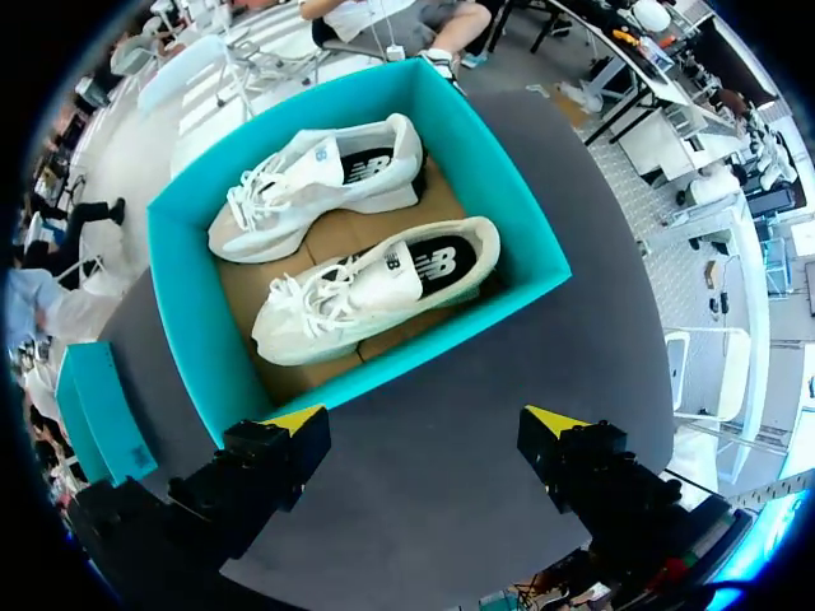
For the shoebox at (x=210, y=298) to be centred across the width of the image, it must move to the right.
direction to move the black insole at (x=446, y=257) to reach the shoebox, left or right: left
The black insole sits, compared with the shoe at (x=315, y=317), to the right in the photo.
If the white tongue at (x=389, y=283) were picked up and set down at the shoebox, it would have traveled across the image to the left.
